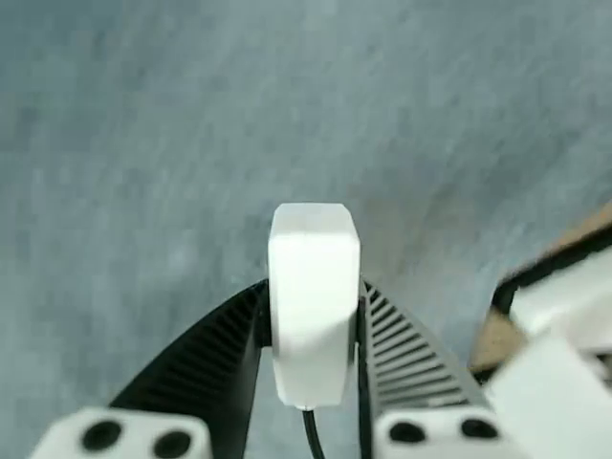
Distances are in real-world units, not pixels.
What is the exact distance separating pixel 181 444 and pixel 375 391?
0.037m

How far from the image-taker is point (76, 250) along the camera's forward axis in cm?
15.2

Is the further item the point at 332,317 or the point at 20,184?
the point at 20,184

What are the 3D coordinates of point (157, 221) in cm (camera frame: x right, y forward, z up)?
(-5.2, 15.0, 0.3)

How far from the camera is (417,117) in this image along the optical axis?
14.2cm

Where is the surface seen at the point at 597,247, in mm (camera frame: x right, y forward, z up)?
(113, 168, -7)

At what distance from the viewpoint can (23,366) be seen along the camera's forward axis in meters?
0.173

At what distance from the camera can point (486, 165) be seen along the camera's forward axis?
0.151 metres

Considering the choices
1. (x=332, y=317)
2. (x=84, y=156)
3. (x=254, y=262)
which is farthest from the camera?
(x=254, y=262)

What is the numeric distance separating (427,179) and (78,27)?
0.117 metres

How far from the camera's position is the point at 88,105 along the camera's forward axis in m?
0.131

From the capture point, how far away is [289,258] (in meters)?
0.109

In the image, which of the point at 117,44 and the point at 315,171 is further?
the point at 315,171

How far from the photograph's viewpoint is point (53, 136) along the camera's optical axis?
0.440 ft

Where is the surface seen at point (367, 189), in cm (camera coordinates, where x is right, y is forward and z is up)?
(2.2, 15.1, 1.4)

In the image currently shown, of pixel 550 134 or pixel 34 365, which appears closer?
pixel 550 134

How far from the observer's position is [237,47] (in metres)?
0.128

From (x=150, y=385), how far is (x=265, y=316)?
0.132 feet

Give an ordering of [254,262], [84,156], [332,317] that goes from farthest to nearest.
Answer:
[254,262]
[84,156]
[332,317]

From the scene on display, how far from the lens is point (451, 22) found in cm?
13.0

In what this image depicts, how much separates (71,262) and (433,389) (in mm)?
130

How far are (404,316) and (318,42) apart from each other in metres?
0.083

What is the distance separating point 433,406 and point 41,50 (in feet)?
0.448
